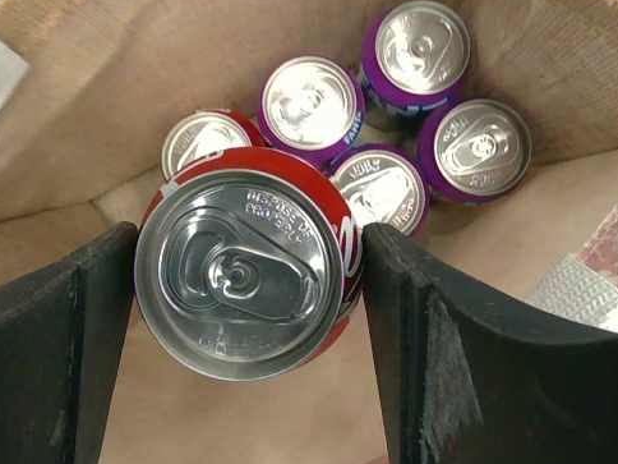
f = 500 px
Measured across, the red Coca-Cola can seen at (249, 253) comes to 6cm.
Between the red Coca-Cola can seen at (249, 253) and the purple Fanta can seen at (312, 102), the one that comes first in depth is the red Coca-Cola can.
